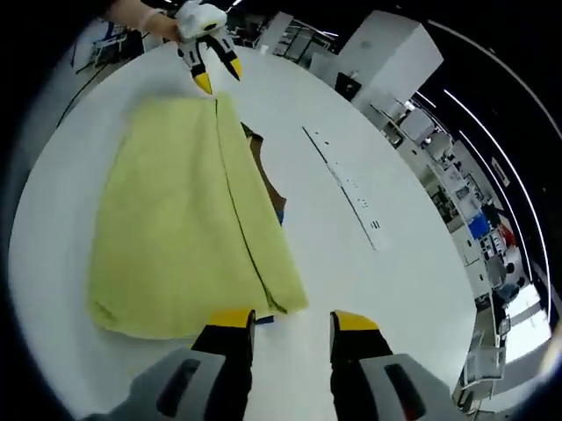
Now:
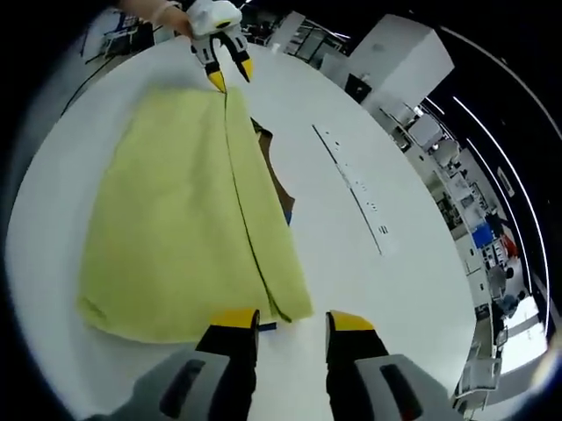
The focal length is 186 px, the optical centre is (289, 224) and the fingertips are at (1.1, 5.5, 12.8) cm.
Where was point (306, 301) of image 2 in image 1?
[302, 294]
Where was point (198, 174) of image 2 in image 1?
[194, 181]
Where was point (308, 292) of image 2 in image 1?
[303, 286]
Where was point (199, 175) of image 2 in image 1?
[195, 182]
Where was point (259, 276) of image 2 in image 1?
[256, 275]
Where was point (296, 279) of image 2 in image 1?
[291, 275]
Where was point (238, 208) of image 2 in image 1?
[233, 211]
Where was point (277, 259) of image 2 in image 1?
[272, 257]
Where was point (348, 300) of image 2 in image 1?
[343, 293]
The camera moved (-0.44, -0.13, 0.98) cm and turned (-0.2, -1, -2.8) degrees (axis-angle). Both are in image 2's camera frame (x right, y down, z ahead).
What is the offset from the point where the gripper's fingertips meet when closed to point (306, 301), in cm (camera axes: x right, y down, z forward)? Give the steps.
Match in image 1: (302, 294)
Lens distortion: small
Corrected for the turn = (302, 294) rotated by (0.2, 1, 2.8) degrees = (302, 294)
Disparity in y = 294 − 301 = -7 px, too small to triangulate
Depth ≈ 14.1 cm
Right of the camera ≈ 1.4 cm
Down from the camera ≈ 6.2 cm
From the fingertips = (right, down, depth) − fingertips = (1.4, 6.2, 14.1) − (1.1, 5.5, 12.8) = (0.3, 0.7, 1.3) cm
Between the fingers? maybe
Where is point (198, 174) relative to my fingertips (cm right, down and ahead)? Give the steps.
Match in image 1: (194, 181)
Lens distortion: too large to triangulate
Depth ≈ 15.7 cm
Right of the camera ≈ -8.6 cm
Down from the camera ≈ -4.7 cm
From the fingertips = (right, down, depth) − fingertips = (-8.6, -4.7, 15.7) − (1.1, 5.5, 12.8) = (-9.7, -10.2, 2.9) cm
Between the fingers? no
